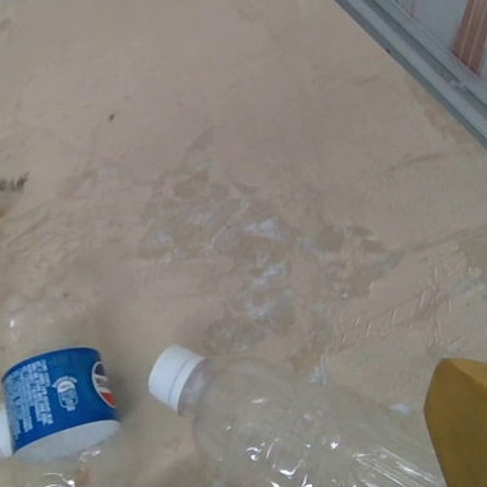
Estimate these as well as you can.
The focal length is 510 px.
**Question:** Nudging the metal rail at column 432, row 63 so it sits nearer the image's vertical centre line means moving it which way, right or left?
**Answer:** left

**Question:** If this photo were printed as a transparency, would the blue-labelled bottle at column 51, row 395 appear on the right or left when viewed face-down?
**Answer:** right

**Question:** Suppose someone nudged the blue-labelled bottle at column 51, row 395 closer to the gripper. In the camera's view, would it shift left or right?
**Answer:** right

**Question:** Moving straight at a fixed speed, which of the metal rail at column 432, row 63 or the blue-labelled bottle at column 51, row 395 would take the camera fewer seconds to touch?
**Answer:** the blue-labelled bottle

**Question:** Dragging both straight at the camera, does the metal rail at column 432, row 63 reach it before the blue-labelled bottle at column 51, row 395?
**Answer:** no

